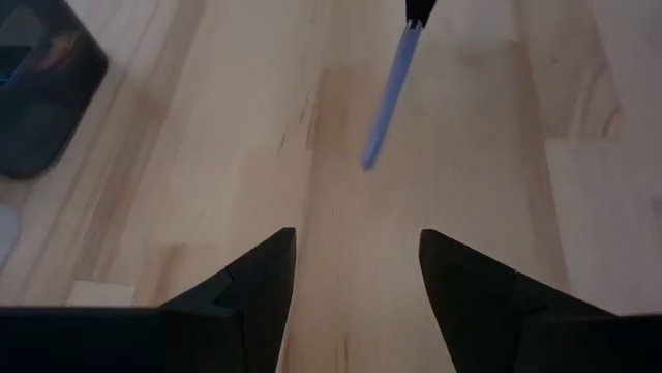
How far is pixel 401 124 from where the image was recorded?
213 millimetres

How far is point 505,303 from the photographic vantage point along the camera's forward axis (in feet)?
0.21

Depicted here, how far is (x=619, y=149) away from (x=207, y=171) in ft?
0.81

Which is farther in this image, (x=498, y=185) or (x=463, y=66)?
(x=463, y=66)

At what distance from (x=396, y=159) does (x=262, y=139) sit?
89 mm

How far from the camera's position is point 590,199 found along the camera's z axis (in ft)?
0.59

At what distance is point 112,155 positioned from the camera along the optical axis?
0.760 ft

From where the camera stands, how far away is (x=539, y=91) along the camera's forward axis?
0.21m

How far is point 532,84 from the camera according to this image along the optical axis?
214 mm

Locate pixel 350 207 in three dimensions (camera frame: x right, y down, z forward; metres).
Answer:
(0.010, 0.010, 0.195)

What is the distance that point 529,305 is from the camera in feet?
0.20

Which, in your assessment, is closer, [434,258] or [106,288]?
[434,258]

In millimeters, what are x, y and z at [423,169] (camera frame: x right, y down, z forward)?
(54, -12, 199)

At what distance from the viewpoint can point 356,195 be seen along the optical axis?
0.649 ft

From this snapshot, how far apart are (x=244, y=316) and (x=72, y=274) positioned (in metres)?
0.20

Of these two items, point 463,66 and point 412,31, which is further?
point 463,66

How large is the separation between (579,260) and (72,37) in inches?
13.84
